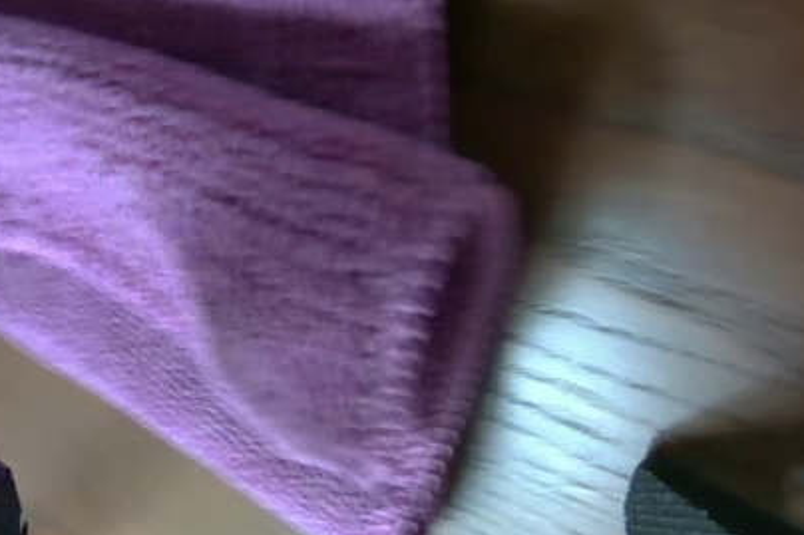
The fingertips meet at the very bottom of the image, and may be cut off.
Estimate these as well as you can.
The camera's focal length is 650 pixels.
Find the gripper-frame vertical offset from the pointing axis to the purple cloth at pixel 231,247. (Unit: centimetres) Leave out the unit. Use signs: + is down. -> -3.5
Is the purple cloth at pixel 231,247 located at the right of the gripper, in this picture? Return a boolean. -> false
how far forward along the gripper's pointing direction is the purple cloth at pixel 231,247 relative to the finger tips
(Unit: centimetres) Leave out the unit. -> 1.7
